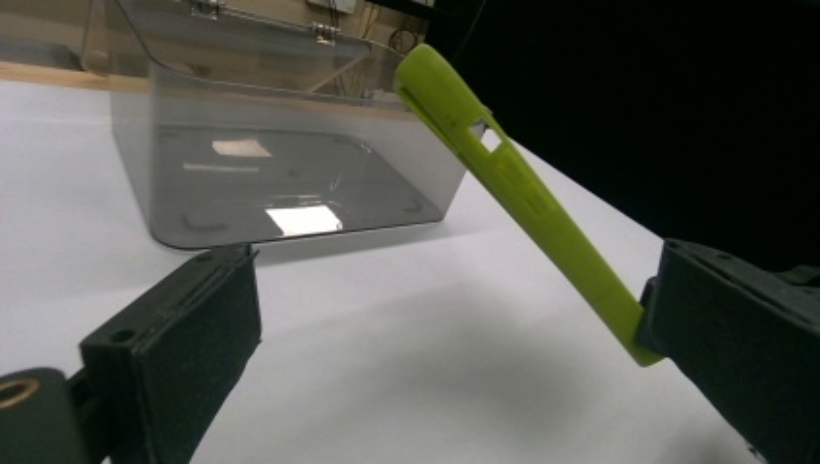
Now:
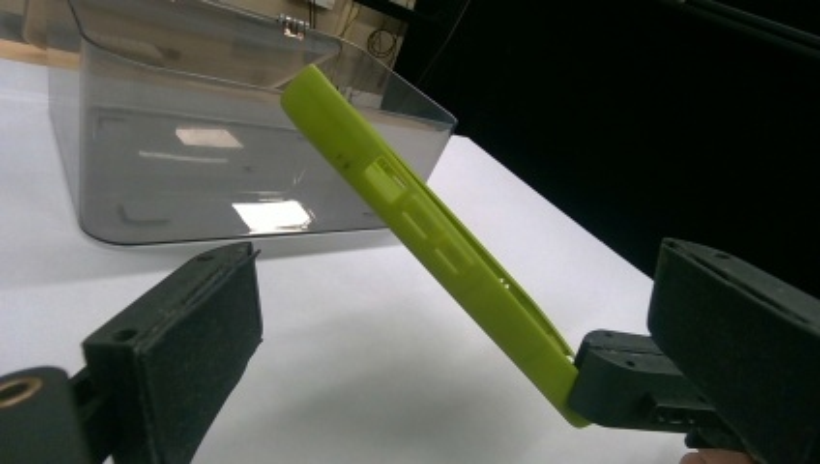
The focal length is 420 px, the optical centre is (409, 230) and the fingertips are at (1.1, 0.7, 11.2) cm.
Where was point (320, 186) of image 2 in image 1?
[357, 187]
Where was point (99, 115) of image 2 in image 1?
[159, 132]
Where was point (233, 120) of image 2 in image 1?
[277, 128]
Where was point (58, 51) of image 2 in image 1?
[119, 76]
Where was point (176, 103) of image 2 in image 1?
[228, 115]
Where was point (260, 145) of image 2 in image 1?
[301, 151]
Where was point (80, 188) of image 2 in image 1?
[150, 200]
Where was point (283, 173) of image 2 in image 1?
[323, 175]
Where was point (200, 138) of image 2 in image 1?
[249, 147]
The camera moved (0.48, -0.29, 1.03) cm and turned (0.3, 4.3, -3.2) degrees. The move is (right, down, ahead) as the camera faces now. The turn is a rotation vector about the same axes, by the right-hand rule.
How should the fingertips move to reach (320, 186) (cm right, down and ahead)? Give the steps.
Same point in image 1: (357, 187)
Lens distortion: small
With the camera's turn undone = (357, 187) rotated by (-0.3, -4.3, 3.2) degrees = (327, 185)
Disparity in x = 327 - 320 = 7 px, too small to triangulate
Depth ≈ 26.6 cm
Right of the camera = (x - centre x) · depth / focal length = (320 - 409) · 26.6 / 420 = -5.6 cm
Down from the camera = (y - centre y) · depth / focal length = (186 - 230) · 26.6 / 420 = -2.8 cm
Offset = (right, down, depth) - fingertips = (-5.6, -2.8, 26.6) - (1.1, 0.7, 11.2) = (-6.7, -3.5, 15.4) cm
Between the fingers? no
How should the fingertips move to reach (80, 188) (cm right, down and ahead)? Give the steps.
Same point in image 1: (150, 200)
Lens distortion: small, but the parallax is too slight for a reliable depth
Depth ≈ 19.7 cm
Right of the camera ≈ -15.6 cm
Down from the camera ≈ -2.0 cm
Offset = (right, down, depth) - fingertips = (-15.6, -2.0, 19.7) - (1.1, 0.7, 11.2) = (-16.7, -2.7, 8.5) cm
Between the fingers? no
